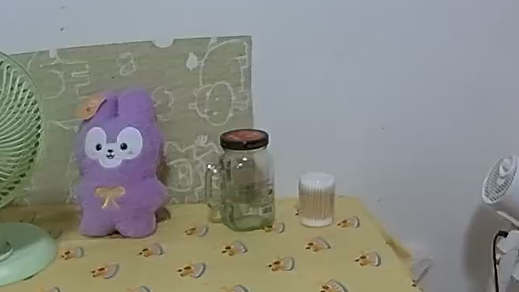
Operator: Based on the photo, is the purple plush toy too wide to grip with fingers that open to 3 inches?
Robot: Yep
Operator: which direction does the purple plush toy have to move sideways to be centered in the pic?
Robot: Right
